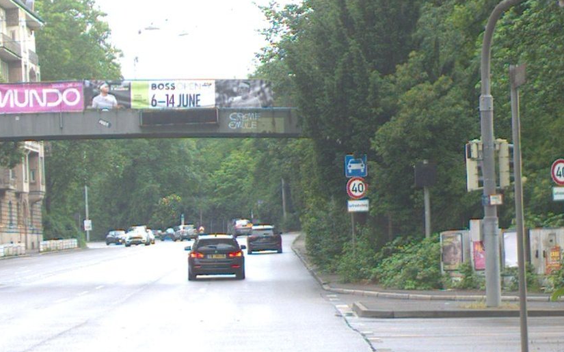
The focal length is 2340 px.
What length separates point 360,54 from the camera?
63.3 meters

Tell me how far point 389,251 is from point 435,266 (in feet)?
16.0

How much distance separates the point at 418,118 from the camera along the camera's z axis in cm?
6104

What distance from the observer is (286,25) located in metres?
71.6

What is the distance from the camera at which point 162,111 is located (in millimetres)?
74195

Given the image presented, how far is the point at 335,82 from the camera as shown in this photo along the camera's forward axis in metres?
64.5

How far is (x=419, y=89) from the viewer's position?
2444 inches

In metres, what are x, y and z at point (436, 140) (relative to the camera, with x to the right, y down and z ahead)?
(4.00, -0.91, 60.85)

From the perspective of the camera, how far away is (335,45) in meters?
65.8

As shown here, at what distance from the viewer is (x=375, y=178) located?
63795 mm

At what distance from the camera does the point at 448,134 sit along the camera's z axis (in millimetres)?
60323

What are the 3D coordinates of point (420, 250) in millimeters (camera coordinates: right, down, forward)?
(3567, 1906, 60395)

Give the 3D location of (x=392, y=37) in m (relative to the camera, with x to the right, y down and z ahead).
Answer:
(3.02, -3.75, 64.29)

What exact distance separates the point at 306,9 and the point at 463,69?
7.56 m
